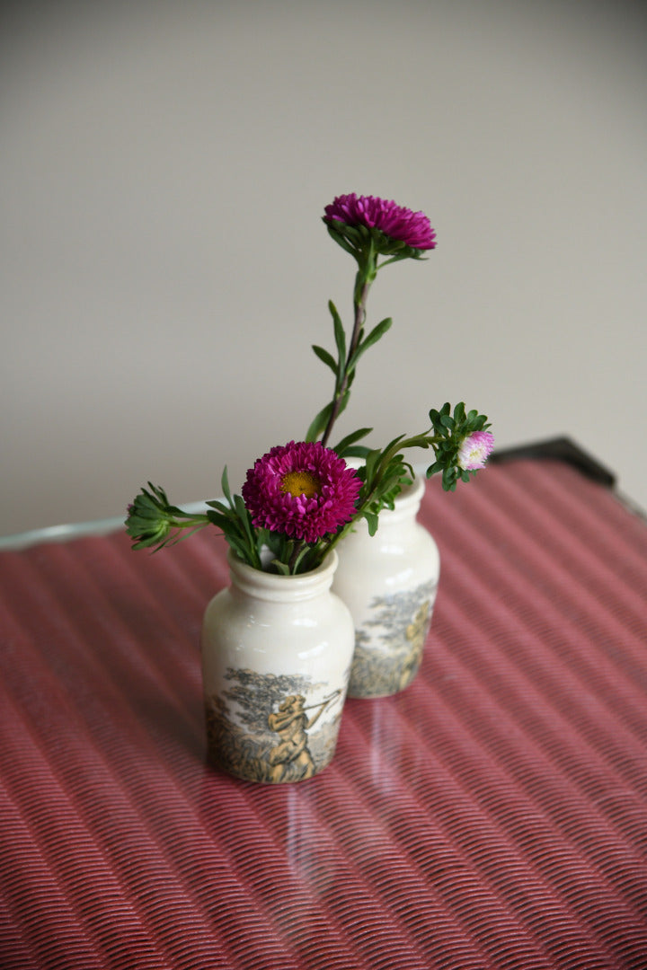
Grasp planning: width of the ceramic vase at pixel x=276, y=672? Use centimeters.
=> 6.7
Quick question, how long is the second white ceramic jar at pixel x=389, y=595? Use centimeters.
=> 10.9
How wide is the magenta aster flower at pixel x=301, y=491 where the fingers would close on it? Use centimeters.
=> 4.9
How far back from the lens is the ceramic vase at pixel x=276, y=672? Use centimeters.
=> 73.3
How distant is the second white ceramic jar at pixel x=389, y=595 from the flower arrangement at pixel x=314, y=470? Use centimeters.
=> 13.3
Guess how far the magenta aster flower at pixel x=301, y=491 is from the lens. Use centimeters.
=> 68.5
length the ceramic vase at pixel x=276, y=672 please
Use centimeters.
=> 9.4
